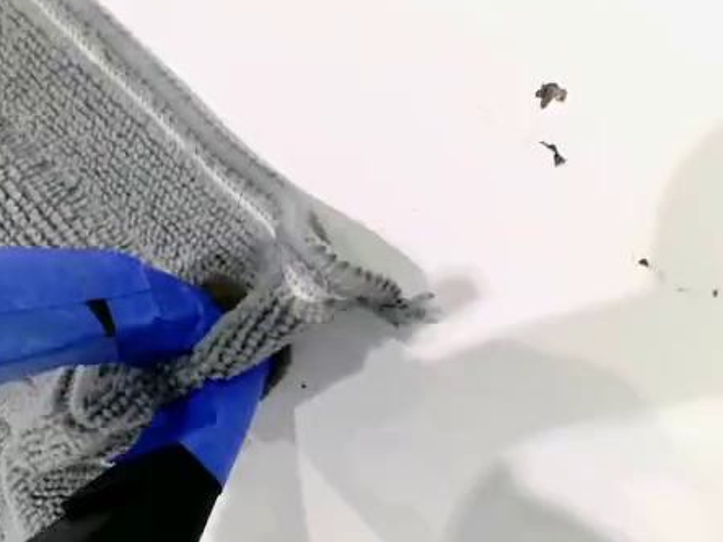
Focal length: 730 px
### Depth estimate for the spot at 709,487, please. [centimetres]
13.6 cm

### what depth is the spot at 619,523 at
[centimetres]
14.4 cm

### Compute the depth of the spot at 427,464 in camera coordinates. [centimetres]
15.2 cm

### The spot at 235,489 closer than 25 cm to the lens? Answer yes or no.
yes

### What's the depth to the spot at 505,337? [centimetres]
13.7 cm

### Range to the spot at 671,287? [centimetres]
12.6 cm

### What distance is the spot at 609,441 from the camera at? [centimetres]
13.9 cm

